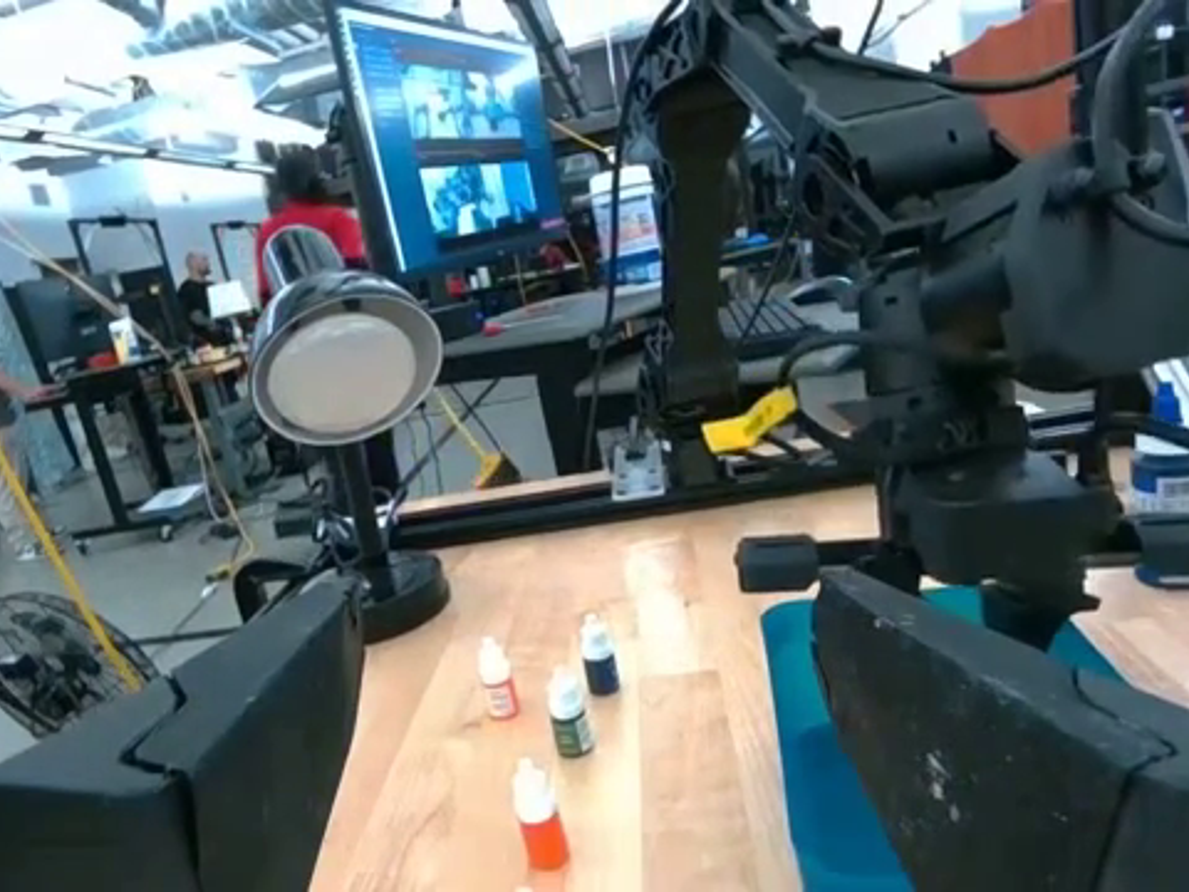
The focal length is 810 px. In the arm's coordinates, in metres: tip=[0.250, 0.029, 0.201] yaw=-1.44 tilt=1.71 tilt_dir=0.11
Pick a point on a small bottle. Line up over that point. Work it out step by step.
Small bottle: at (568, 709)
Where the gripper would land: below the picture
Error right in the picture ≈ -0.018 m
Error up in the picture ≈ 0.285 m
Picture right, in the arm's axes = (cos(yaw), sin(yaw)) = (cos(-1.44), sin(-1.44)) = (0.130, -0.991)
Picture up, in the arm's axes = (-sin(yaw), cos(yaw)) = (0.991, 0.130)
Move = error right × picture right + error up × picture up = -0.018 × (0.130, -0.991) + 0.285 × (0.991, 0.130) = (0.280, 0.055) m
Target = tip + move = (0.250, 0.029) + (0.280, 0.055) = (0.530, 0.084) m
Length of the move = √(0.280² + 0.055²) = 0.285 m
Lined up before the move (within 0.02 m)? 0.285 ≥ 0.02, so no
